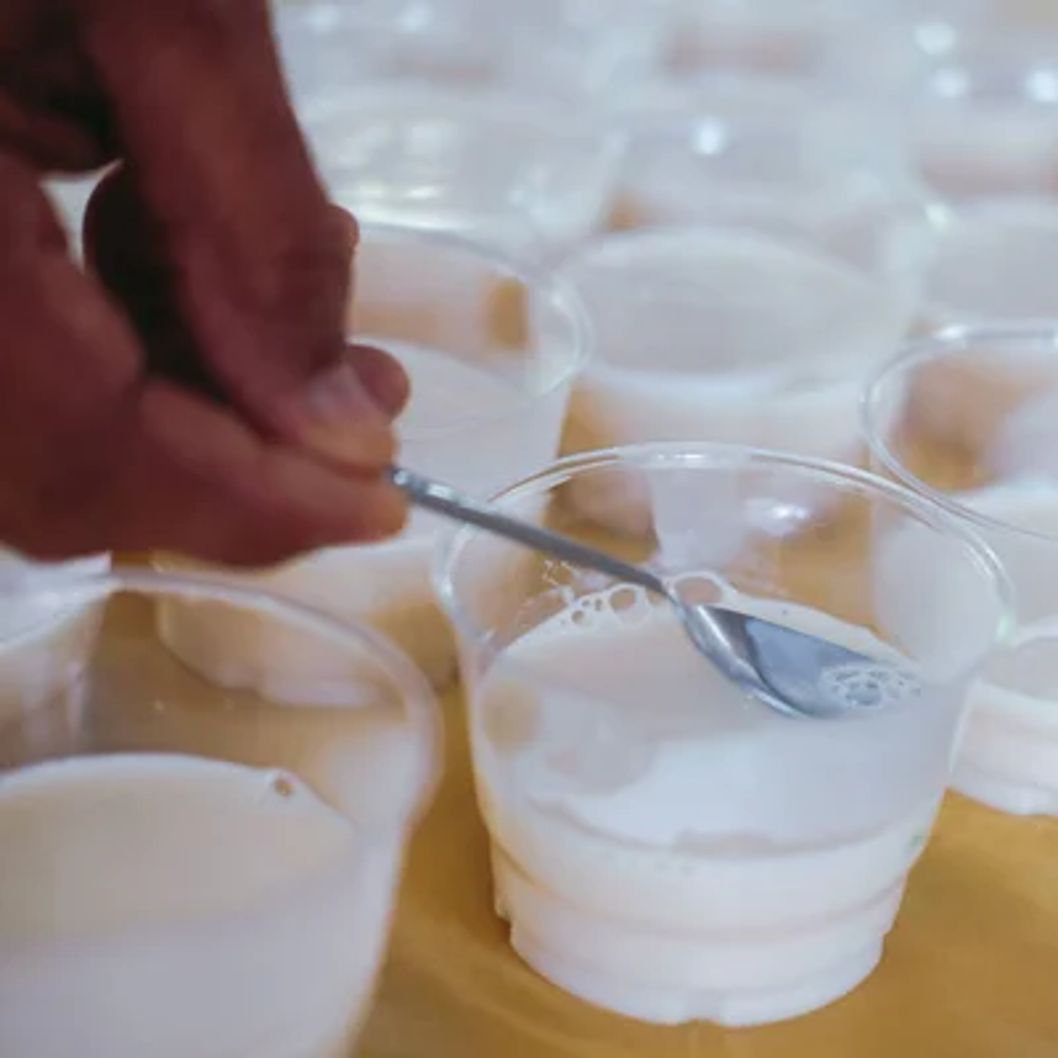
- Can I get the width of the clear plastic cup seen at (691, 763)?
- approx. 8.7 cm
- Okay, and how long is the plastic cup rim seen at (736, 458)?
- approx. 8.8 cm
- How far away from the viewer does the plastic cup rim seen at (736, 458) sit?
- approx. 48.6 cm
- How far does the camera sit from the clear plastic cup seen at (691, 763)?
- approx. 42.7 cm
